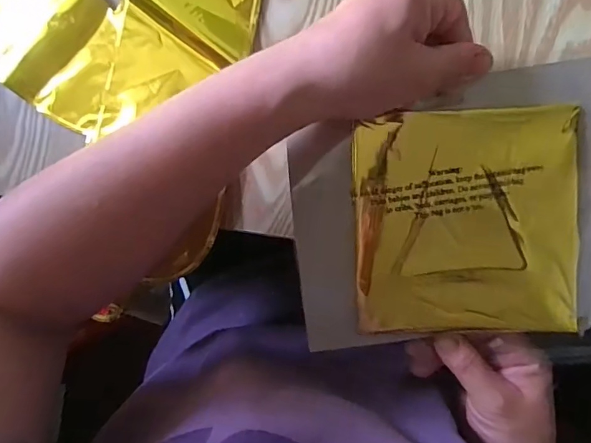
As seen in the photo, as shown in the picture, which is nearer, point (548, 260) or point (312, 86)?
point (312, 86)

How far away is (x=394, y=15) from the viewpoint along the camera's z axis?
0.23 metres

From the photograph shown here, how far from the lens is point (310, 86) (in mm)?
232

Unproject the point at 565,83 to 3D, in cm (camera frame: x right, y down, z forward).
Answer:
(16.1, -8.2, 28.4)

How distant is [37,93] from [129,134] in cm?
17.0

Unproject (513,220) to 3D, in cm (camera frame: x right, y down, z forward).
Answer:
(13.2, -0.1, 28.8)

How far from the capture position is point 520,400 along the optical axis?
0.30 m

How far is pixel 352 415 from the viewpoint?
0.29 m

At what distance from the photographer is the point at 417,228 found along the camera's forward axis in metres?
0.29

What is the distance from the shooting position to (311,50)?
233 millimetres

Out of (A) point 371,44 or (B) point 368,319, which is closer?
(A) point 371,44

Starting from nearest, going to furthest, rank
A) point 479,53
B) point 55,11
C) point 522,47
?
point 479,53 → point 522,47 → point 55,11

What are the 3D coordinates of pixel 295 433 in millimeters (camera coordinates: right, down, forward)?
(0, 107, 239)

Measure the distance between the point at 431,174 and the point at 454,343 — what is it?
11.6cm

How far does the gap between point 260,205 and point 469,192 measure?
0.451ft

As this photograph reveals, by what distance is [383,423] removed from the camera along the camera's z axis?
0.29 m

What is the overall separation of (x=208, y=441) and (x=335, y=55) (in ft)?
0.63

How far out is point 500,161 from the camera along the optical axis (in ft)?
0.93

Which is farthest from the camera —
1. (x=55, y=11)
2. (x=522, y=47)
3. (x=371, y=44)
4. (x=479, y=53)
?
(x=55, y=11)

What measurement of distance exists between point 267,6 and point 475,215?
0.650 ft

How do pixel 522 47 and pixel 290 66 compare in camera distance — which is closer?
pixel 290 66

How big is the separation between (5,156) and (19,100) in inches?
1.73

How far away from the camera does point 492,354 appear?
1.058 feet
